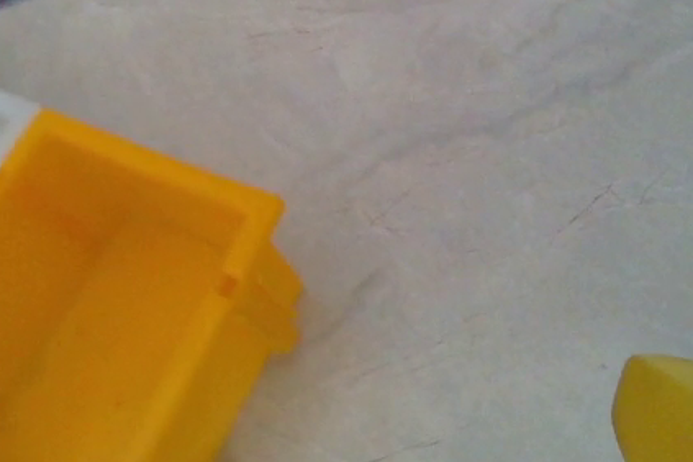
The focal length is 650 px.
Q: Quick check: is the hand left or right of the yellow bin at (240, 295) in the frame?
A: Right
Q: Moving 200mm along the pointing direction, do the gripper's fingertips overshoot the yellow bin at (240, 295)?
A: Yes
